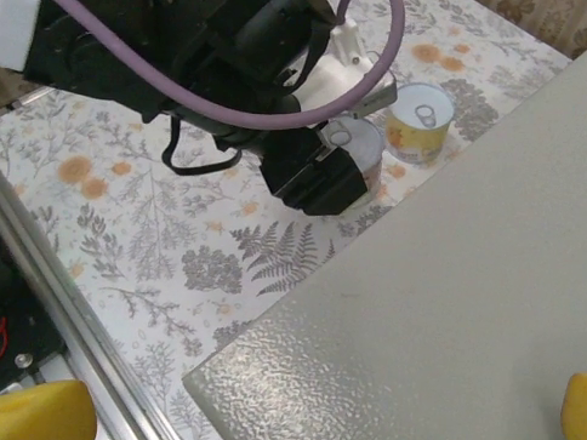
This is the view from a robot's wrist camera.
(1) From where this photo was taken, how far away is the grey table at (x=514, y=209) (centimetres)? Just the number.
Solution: 12.8
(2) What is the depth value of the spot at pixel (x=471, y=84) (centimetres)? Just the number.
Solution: 63.9
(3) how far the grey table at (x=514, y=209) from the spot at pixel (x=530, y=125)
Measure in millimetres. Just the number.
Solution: 34
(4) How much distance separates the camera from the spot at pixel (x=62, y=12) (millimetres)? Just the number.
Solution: 235
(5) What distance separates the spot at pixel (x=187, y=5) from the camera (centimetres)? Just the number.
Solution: 28.4
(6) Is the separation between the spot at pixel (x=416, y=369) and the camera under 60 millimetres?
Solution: no
